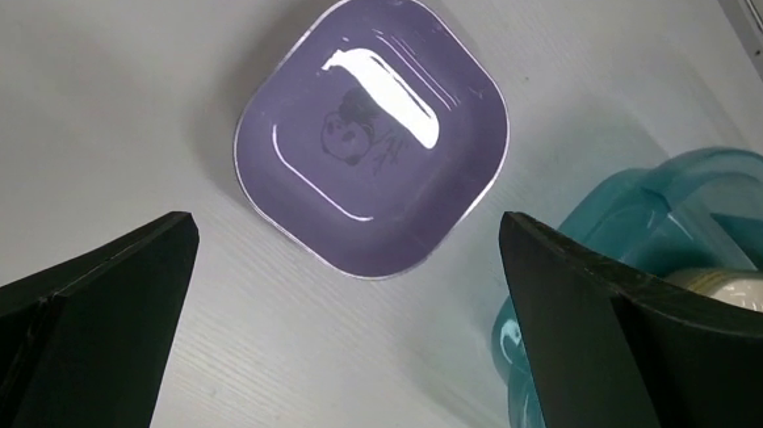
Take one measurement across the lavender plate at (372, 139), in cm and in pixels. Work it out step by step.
Actual size ≈ 14.3 cm
Opposite edges: (292, 236), (456, 39)
Size in pixels = √((456 - 292)² + (236 - 39)²) = 256 px
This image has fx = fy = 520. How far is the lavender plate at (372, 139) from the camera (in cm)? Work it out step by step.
Depth = focal length · actual size / size in pixels = 520 · 14.3 / 256 = 29.0 cm
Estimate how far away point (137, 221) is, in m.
0.285
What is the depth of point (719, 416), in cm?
6.1
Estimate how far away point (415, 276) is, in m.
0.351
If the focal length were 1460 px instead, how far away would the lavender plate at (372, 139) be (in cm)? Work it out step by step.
Depth = focal length · actual size / size in pixels = 1460 · 14.3 / 256 = 81.6 cm
